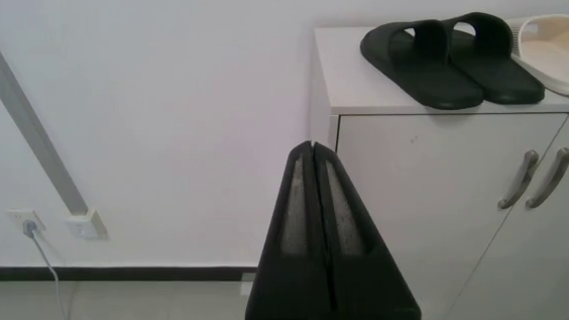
Input: How far is the spot at pixel (382, 29) from me, looking through this camera?
Options: 0.236 meters | 0.144 meters | 0.088 meters | 0.387 meters
Output: 0.387 meters
Input: How far is the spot at pixel (541, 170) from me, looking through this camera?
Options: 0.960 meters | 0.593 meters | 0.226 meters | 0.366 meters
Output: 0.366 meters
Input: In terms of depth, which comes first from the camera: the spot at pixel (427, 180) or the spot at pixel (239, 166)?
Options: the spot at pixel (239, 166) | the spot at pixel (427, 180)
Output: the spot at pixel (427, 180)
Input: If I'm looking through this camera, how far away is the spot at pixel (265, 65)?
Options: 1.111 meters | 0.557 meters | 2.214 meters | 0.280 meters
Output: 0.557 meters
Input: What's the z-distance of the spot at pixel (48, 297) from the camera?
Options: 0.542 meters | 0.882 meters | 0.333 meters | 0.205 meters
Output: 0.882 meters
Input: What's the spatial distance between the spot at pixel (382, 29) and the spot at pixel (541, 170)?
Options: 0.151 meters | 0.386 meters | 0.242 meters
Output: 0.242 meters
Input: Quick check: how far is the spot at pixel (265, 65) from the spot at pixel (431, 274)?
Options: 0.079 meters | 0.243 meters | 0.139 meters | 0.427 meters
Output: 0.427 meters
